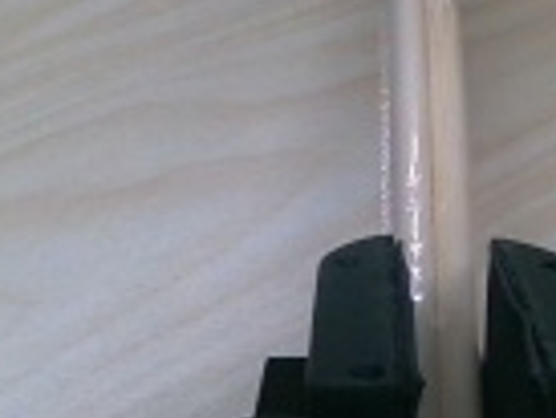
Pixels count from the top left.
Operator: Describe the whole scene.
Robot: A close-up, slightly blurry view shows a pale surface with a wood-grain pattern. A long, thin, light wooden item with a shiny clear covering runs down the right side. It passes between two black gripper fingers at the bottom.
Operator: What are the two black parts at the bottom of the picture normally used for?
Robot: Gripping and holding objects
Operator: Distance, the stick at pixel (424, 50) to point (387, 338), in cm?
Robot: 6.4
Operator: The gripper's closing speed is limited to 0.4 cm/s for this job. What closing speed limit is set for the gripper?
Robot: The gripper's closing speed is limited to 0.4 cm/s.
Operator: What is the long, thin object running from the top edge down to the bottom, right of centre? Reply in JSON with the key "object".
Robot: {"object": "pale wooden stick, seemingly in shiny clear wrapping"}
